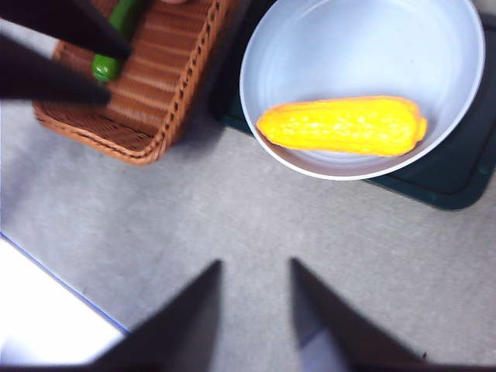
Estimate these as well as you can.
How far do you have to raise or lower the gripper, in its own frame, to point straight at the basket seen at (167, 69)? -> Up: 0.051 m.
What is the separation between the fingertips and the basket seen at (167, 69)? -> 0.327 m.
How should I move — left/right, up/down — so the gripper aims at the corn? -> Right: 0.070 m; up: 0.016 m.
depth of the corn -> 0.279 m.
